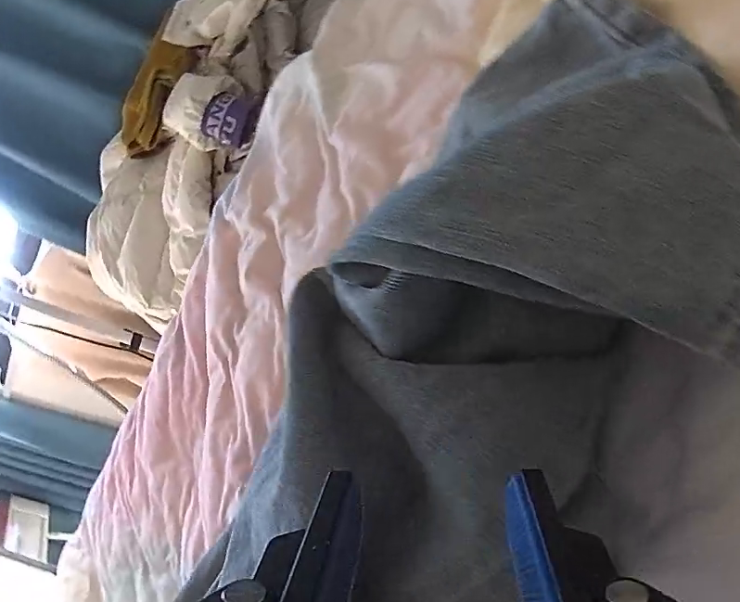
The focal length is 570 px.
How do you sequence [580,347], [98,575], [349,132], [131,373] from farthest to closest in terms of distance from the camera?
1. [131,373]
2. [98,575]
3. [349,132]
4. [580,347]

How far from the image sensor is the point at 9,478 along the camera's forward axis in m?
1.67

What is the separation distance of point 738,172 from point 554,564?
0.360 ft

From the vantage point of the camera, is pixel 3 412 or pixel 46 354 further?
pixel 3 412

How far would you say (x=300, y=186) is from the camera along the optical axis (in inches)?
16.41

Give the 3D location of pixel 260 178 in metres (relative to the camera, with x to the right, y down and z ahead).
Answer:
(-0.096, -0.106, 0.479)

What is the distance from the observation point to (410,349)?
172 mm

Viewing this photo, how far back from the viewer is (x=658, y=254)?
0.12 m

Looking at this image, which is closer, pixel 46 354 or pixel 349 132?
pixel 349 132

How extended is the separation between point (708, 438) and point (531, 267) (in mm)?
88

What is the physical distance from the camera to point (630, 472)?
0.564 feet

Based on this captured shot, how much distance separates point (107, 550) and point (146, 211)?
703 mm

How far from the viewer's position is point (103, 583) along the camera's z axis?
0.56 metres

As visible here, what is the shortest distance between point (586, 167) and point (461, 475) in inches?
3.70

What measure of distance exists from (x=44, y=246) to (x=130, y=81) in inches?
20.36

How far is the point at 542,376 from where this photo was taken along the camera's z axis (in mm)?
172

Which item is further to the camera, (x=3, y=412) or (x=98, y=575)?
(x=3, y=412)

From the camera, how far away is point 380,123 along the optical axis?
1.191ft

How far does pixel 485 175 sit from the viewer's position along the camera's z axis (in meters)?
0.14

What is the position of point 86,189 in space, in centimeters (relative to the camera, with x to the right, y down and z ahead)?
(-74.9, -29.9, 134.6)

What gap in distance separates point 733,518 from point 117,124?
1491 millimetres

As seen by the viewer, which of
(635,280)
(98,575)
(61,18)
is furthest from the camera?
(61,18)

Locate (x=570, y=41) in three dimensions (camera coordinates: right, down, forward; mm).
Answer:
(80, -109, 208)
